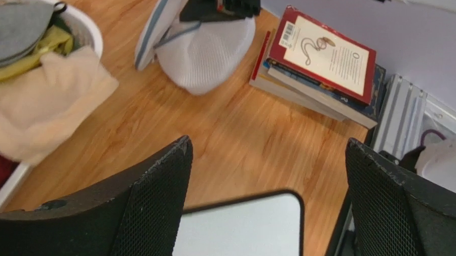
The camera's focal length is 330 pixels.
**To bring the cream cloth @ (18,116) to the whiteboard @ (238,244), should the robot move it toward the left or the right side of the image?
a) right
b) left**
a) right

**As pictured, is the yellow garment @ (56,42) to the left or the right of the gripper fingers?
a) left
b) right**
a) left

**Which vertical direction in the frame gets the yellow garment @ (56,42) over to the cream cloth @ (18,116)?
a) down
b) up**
a) down

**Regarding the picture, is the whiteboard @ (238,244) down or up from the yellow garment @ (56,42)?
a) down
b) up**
a) down

